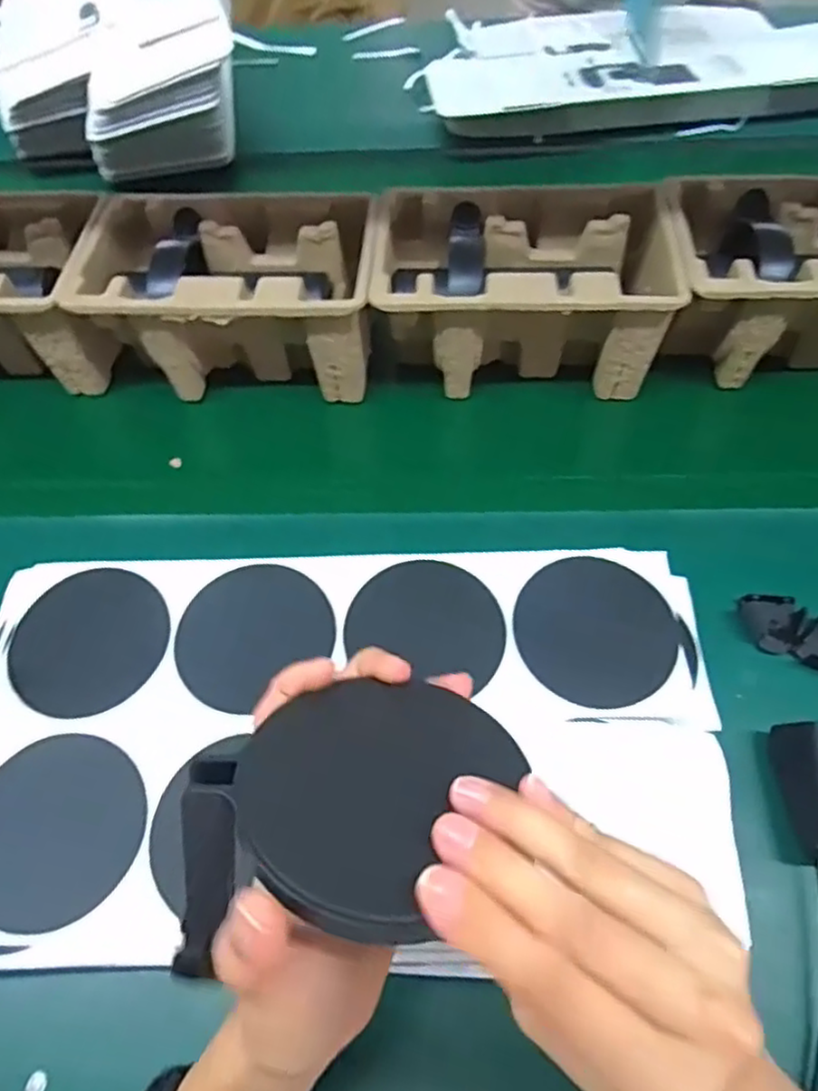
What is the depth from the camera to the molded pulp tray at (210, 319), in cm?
56.1
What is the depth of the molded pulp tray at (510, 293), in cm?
55.4
